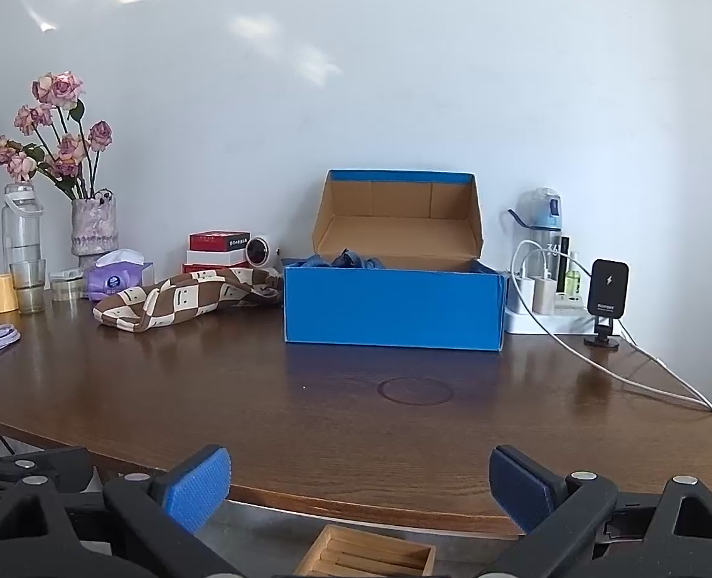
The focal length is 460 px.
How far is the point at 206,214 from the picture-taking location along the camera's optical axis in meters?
1.081

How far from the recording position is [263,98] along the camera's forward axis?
101.5cm

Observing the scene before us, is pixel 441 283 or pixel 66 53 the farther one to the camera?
pixel 66 53

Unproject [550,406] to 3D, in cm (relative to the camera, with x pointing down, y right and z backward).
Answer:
(11.2, 19.0, -41.8)

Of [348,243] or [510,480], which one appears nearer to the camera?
[510,480]

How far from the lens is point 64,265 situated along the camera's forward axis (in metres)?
1.117

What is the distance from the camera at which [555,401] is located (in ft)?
1.417

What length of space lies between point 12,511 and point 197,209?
3.595 feet

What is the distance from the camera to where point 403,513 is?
26.2 centimetres

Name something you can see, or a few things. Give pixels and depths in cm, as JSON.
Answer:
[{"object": "box", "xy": [395, 315], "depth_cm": 60.0}]

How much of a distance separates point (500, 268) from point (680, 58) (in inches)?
27.67

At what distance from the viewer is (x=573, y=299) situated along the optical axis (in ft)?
2.679

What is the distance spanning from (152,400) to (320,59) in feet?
2.789

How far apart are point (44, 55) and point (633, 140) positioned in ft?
5.499

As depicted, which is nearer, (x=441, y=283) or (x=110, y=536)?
(x=110, y=536)

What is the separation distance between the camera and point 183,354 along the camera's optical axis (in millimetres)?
559

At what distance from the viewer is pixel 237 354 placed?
0.570m

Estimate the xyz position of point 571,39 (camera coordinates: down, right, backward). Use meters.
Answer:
(-0.567, 0.471, -0.856)
